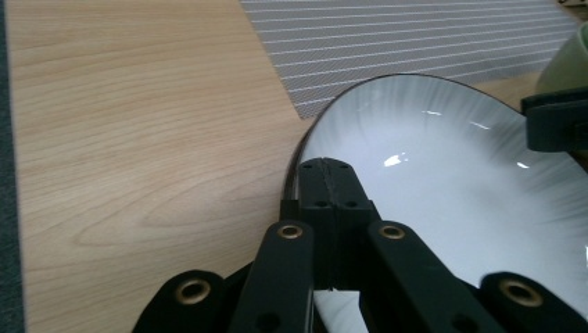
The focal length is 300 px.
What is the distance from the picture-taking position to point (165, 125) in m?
0.18

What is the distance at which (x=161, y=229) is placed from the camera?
0.15 metres

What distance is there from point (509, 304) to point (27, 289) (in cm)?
16.7

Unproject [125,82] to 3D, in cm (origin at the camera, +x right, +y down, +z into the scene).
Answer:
(-10.4, -5.2, 18.5)

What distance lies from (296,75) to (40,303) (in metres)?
0.19

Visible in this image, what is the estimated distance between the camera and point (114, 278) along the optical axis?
5.26 inches

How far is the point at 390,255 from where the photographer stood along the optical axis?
0.06 metres

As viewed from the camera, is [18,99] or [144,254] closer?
[144,254]

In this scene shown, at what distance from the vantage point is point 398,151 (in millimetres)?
191

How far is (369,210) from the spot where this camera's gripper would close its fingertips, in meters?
0.04

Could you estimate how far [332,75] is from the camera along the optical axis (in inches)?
9.13

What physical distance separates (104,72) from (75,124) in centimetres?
4.0

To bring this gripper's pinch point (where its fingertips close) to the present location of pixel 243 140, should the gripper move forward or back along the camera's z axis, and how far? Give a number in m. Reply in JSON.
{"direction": "forward", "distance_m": 0.072}

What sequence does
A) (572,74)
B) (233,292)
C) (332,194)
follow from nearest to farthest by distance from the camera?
(233,292)
(332,194)
(572,74)

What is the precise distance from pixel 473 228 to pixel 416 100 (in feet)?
0.28

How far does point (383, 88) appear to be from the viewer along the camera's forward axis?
0.17 metres

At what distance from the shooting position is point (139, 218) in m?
0.15

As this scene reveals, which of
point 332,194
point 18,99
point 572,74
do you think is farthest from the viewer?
point 572,74

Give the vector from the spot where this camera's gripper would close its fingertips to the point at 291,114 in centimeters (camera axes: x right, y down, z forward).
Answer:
(-1.2, -4.2, 9.2)

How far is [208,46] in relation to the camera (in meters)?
0.22

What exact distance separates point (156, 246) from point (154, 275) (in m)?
0.01

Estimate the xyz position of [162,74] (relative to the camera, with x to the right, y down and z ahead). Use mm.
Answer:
(-85, -60, 195)

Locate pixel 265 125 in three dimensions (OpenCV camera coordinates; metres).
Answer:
(-0.018, -0.027, 0.195)

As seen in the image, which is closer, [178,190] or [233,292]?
[233,292]

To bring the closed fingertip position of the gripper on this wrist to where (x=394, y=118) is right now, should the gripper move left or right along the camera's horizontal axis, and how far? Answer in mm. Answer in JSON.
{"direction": "right", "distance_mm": 51}

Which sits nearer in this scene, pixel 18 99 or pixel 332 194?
pixel 332 194
